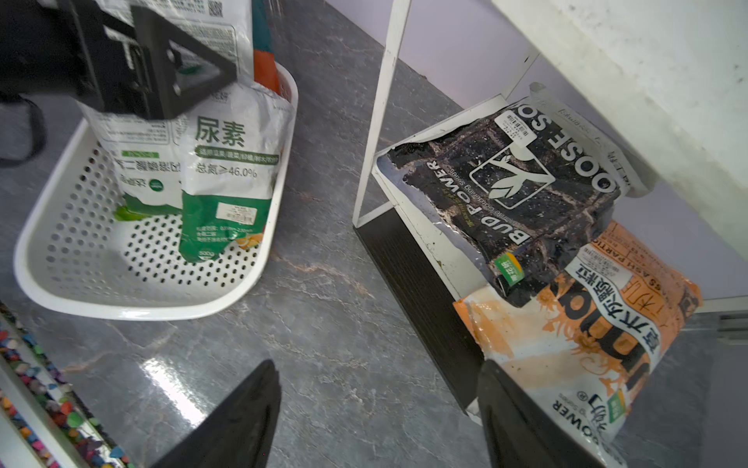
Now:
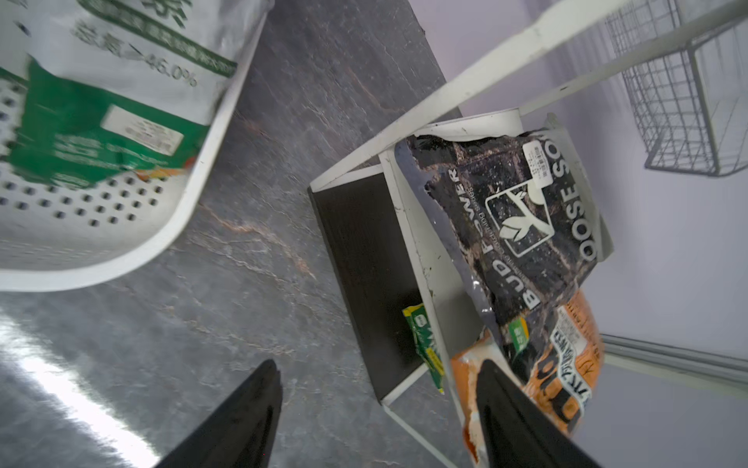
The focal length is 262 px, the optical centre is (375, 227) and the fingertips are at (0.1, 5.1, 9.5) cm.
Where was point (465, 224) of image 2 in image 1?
[441, 195]
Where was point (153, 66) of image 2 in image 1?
[233, 173]
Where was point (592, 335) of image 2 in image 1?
[642, 267]
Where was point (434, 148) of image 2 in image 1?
[411, 151]
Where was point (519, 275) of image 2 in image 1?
[510, 222]
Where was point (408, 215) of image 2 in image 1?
[402, 207]
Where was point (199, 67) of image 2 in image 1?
[256, 164]
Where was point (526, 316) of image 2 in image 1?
[513, 250]
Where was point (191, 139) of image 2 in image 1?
[262, 210]
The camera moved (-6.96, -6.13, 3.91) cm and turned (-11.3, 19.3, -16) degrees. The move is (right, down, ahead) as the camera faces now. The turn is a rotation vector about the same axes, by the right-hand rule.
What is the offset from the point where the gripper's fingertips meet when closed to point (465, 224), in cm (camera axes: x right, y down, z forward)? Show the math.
In image 1: (441, 195)
Lens distortion: small
Without the rotation = (441, 195) rotated by (11.3, -19.3, 16) degrees = (367, 150)
Disparity in x = 367 - 465 = -98 px
Pixels from centre = 367 - 375 = -8 px
Depth = (focal length * move right - pixels from centre * move ahead) / disparity = (262 * (-6.96) - (-8) * 3.91) / (-98) = (-1823.52 - (-31.28)) / (-98) = -1792.24 / (-98) = 18.3 cm
Right of the camera = (x - centre x) * depth / focal length = (465 - 375) * 18.3 / 262 = 6.3 cm
Down from the camera = (y - centre y) * depth / focal length = (224 - 227) * 18.3 / 262 = -0.2 cm
From the fingertips = (right, down, depth) - fingertips = (6.3, -0.2, 18.3) - (0.1, 5.1, 9.5) = (6.2, -5.3, 8.8) cm
Is that point where the fingertips would close? no
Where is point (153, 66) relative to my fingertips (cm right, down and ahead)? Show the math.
In image 1: (233, 173)
Lens distortion: small
Without the rotation = (233, 173) rotated by (11.3, -19.3, 16) degrees = (105, 20)
Disparity in x = 105 - 153 = -48 px
Pixels from centre = 105 - 375 = -270 px
Depth = (focal length * move right - pixels from centre * move ahead) / disparity = (262 * (-6.96) - (-270) * 3.91) / (-48) = (-1823.52 - (-1055.7)) / (-48) = -767.82 / (-48) = 16.0 cm
Right of the camera ≈ -13.7 cm
Down from the camera ≈ -9.1 cm
From the fingertips = (right, down, depth) - fingertips = (-13.7, -9.1, 16.0) - (0.1, 5.1, 9.5) = (-13.8, -14.2, 6.5) cm
Is that point where the fingertips would close? no
